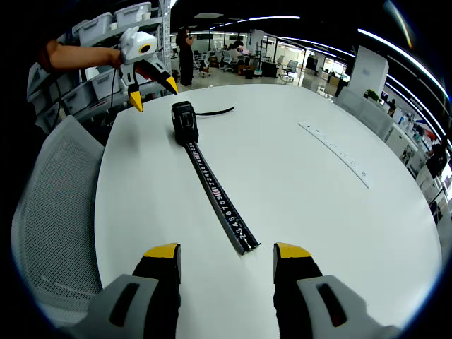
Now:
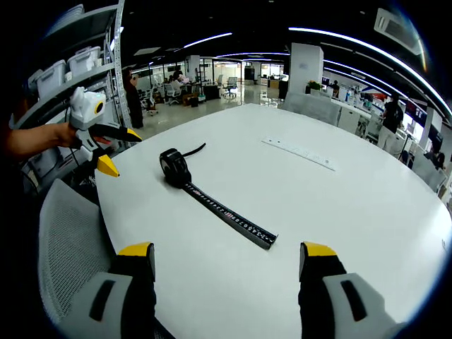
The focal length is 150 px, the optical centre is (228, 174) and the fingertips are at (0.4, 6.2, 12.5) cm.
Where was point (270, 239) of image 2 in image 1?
[250, 244]
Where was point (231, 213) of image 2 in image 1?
[220, 191]
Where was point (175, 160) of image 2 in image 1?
[182, 113]
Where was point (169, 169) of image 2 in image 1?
[176, 123]
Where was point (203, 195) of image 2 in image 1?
[200, 160]
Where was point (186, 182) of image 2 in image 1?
[191, 141]
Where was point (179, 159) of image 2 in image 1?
[188, 113]
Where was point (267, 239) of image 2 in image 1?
[246, 242]
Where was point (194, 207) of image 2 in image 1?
[186, 170]
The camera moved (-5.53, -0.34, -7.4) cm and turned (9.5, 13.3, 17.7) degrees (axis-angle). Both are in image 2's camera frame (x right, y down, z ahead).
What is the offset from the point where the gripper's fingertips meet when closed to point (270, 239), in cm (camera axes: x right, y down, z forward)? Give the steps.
Match in image 1: (250, 244)
Lens distortion: too large to triangulate
Depth ≈ 23.6 cm
Right of the camera ≈ 7.4 cm
Down from the camera ≈ 11.3 cm
From the fingertips = (right, down, depth) − fingertips = (7.4, 11.3, 23.6) − (0.4, 6.2, 12.5) = (7.0, 5.1, 11.1) cm
Between the fingers? no
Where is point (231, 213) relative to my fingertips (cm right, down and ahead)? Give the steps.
Match in image 1: (220, 191)
Lens distortion: small
With the camera's turn undone = (220, 191) rotated by (-9.5, -13.3, -17.7) degrees = (194, 225)
Disparity in x = 194 − 231 = -37 px
Pixels from centre = 194 − 228 = -34 px
Depth = (focal length × move right − pixels from centre × move ahead) ÷ disparity = (150 × (-5.53) − (-34) × (-7.4)) ÷ (-37) = (-829.5 − 251.6) ÷ (-37) = -1081.1 ÷ (-37) = 29.2 cm
Right of the camera ≈ 0.6 cm
Down from the camera ≈ 7.8 cm
From the fingertips = (right, down, depth) − fingertips = (0.6, 7.8, 29.2) − (0.4, 6.2, 12.5) = (0.2, 1.6, 16.7) cm
Between the fingers? no
